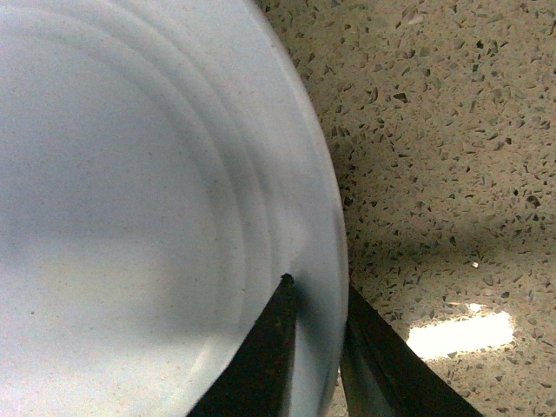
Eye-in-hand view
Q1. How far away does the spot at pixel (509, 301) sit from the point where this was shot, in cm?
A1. approx. 10.2 centimeters

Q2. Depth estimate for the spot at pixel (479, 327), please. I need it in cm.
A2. approx. 10.4 centimeters

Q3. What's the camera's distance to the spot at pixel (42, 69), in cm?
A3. approx. 10.5 centimeters

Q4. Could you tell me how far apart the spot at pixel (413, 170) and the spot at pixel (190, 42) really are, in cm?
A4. approx. 7.2 centimeters

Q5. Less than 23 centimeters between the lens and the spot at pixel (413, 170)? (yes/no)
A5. yes

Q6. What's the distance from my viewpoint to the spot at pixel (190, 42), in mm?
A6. approx. 92 millimeters

